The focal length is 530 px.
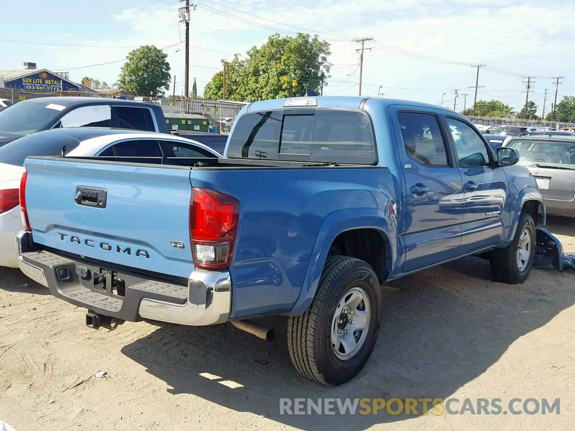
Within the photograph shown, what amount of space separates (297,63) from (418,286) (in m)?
39.3

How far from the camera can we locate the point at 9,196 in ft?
16.3

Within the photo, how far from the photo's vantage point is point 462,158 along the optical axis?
506 cm

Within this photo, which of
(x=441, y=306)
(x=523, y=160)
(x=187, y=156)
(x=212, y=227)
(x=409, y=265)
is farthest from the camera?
(x=523, y=160)

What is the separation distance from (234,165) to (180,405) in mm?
2394

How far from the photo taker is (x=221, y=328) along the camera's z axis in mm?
4492

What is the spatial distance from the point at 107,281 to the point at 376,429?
73.6 inches

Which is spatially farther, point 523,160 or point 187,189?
point 523,160

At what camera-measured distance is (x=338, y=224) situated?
3445 millimetres

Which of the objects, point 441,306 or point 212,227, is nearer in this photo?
point 212,227

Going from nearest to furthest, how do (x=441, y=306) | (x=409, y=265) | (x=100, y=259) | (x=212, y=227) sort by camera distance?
1. (x=212, y=227)
2. (x=100, y=259)
3. (x=409, y=265)
4. (x=441, y=306)

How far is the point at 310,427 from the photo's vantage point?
3.17 metres

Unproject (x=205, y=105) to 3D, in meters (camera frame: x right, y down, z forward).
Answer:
(-5.35, -7.21, 34.53)

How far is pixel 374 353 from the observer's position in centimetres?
420

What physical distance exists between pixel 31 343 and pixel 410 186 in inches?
127

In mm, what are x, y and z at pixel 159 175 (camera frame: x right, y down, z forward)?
(-700, -216, 2873)

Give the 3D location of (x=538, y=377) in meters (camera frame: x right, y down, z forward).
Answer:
(1.85, 1.20, 3.89)

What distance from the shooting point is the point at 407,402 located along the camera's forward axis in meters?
3.49

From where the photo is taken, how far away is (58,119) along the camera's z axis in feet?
24.6

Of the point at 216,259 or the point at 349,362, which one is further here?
the point at 349,362

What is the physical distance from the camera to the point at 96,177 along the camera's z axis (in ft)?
10.4

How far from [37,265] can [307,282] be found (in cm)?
180

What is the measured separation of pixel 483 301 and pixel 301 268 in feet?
10.5
